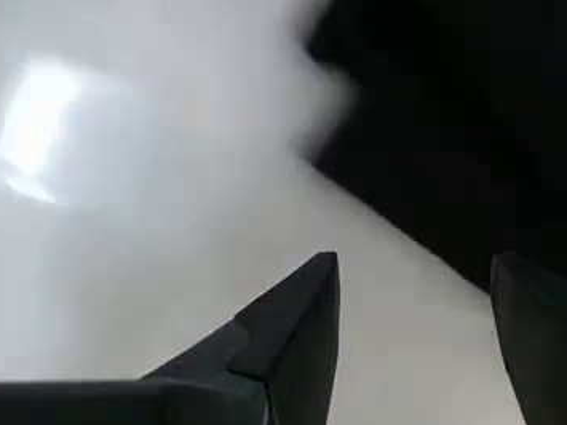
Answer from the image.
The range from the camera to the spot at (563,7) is 0.22 metres.
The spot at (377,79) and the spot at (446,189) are 0.06 metres apart.
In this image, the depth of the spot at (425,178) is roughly 0.23 metres.
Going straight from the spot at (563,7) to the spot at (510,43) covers 0.04 metres.
